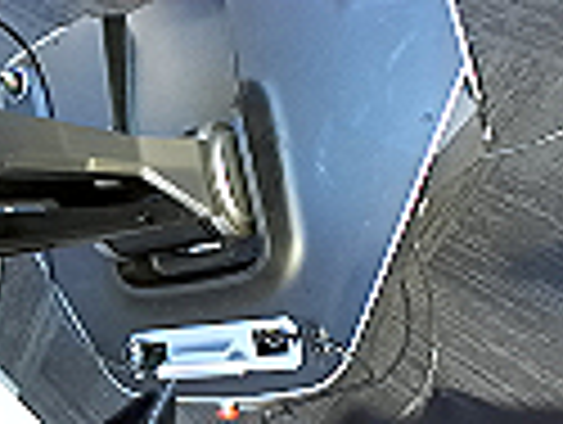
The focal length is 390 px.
**Question:** Judge whether point (524,164) lies more than 1300 mm away from the camera.
(A) No
(B) Yes
**Answer:** A

**Question:** Depth estimate for point (547,83), please.
(A) 624 mm
(B) 326 mm
**Answer:** A

**Question:** Compute the depth of point (538,78) in camera coordinates.
(A) 2368 mm
(B) 1520 mm
(C) 627 mm
(D) 976 mm
**Answer:** C

**Question:** is point (524,83) further away than 2000 mm from cam
(A) No
(B) Yes
**Answer:** A

**Question:** Tell me how far into the scene point (551,92) sits, measured from the camera.
(A) 624 mm
(B) 1721 mm
(C) 1227 mm
(D) 875 mm
**Answer:** A

**Question:** Judging from the image, how far is point (538,78) from point (524,164)?
(A) 62 mm
(B) 125 mm
**Answer:** B

